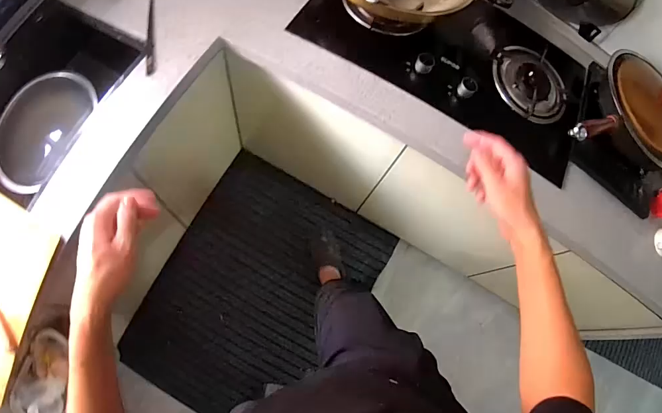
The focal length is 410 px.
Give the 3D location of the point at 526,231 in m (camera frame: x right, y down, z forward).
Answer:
(0.231, 0.030, 0.444)

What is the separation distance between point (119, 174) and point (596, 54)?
4.210 ft

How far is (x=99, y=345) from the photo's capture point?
0.342m

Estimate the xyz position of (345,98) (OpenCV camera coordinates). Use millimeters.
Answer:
(30, -223, 825)

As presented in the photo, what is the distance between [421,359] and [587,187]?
61.2cm

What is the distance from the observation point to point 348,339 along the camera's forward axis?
2.379ft

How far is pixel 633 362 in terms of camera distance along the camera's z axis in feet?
5.379

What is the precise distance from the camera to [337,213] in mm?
1519

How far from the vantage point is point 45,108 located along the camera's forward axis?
892 millimetres

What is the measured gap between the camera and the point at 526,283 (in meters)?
0.447

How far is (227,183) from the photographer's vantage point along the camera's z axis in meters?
1.494

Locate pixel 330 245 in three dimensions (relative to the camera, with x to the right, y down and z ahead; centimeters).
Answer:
(-0.2, 14.0, 146.7)

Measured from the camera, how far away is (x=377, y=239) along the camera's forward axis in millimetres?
1543

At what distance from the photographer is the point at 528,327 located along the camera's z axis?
0.436 m
